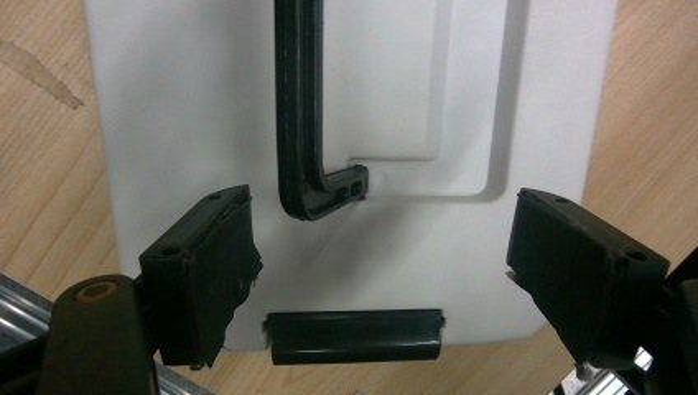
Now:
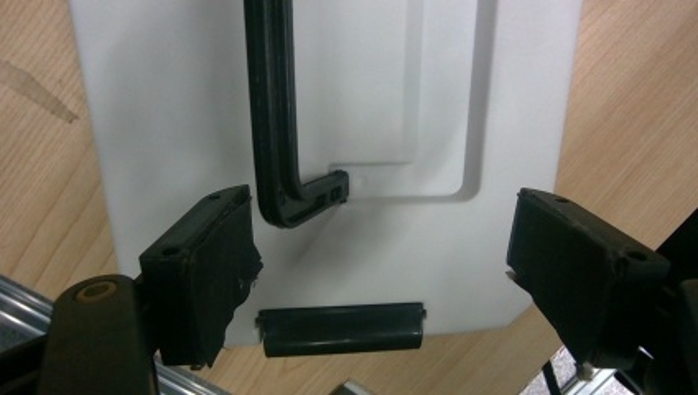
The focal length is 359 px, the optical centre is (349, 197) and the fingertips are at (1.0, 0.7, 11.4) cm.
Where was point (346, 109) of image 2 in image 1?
[369, 100]
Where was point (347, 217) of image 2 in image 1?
[366, 215]
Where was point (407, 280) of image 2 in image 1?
[427, 285]
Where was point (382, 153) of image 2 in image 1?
[405, 149]
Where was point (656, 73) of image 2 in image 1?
[686, 75]
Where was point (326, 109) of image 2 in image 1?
[349, 98]
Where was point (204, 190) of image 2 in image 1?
[211, 188]
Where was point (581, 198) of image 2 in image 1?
[606, 204]
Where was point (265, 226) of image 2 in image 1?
[283, 219]
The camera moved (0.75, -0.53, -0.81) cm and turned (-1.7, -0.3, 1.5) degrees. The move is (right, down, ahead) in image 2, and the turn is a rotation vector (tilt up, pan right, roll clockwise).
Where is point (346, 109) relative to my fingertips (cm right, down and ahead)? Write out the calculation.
Match in image 1: (369, 100)
Lens distortion: small
With the camera's turn undone = (369, 100) rotated by (1.7, 0.3, -1.5) degrees = (368, 88)
Parallax in x = 368 − 346 = 22 px
Pixels from centre = 368 − 349 = 19 px
Depth = (focal length × move right − pixels from centre × move ahead) / parallax = (359 × 0.75 − 19 × (-0.81)) / 22 = (269.25 − (-15.39)) / 22 = 284.64 / 22 = 12.9 cm
Right of the camera = (x − centre x) × depth / focal length = (346 − 349) × 12.9 / 359 = -0.1 cm
Down from the camera = (y − centre y) × depth / focal length = (109 − 197) × 12.9 / 359 = -3.2 cm
Offset = (right, down, depth) − fingertips = (-0.1, -3.2, 12.9) − (1.0, 0.7, 11.4) = (-1.1, -3.9, 1.5) cm
Would the fingertips close on that exact spot? no
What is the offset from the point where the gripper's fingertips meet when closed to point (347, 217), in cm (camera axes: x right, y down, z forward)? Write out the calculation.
Match in image 1: (366, 215)
Lens distortion: small
With the camera's turn undone = (366, 215) rotated by (1.7, 0.3, -1.5) degrees = (368, 204)
Parallax in x = 368 − 347 = 21 px
Pixels from centre = 368 − 349 = 19 px
Depth = (focal length × move right − pixels from centre × move ahead) / parallax = (359 × 0.75 − 19 × (-0.81)) / 21 = (269.25 − (-15.39)) / 21 = 284.64 / 21 = 13.6 cm
Right of the camera = (x − centre x) × depth / focal length = (347 − 349) × 13.6 / 359 = -0.1 cm
Down from the camera = (y − centre y) × depth / focal length = (217 − 197) × 13.6 / 359 = 0.8 cm
Offset = (right, down, depth) − fingertips = (-0.1, 0.8, 13.6) − (1.0, 0.7, 11.4) = (-1.1, 0.1, 2.2) cm
Would the fingertips close on that exact spot? no
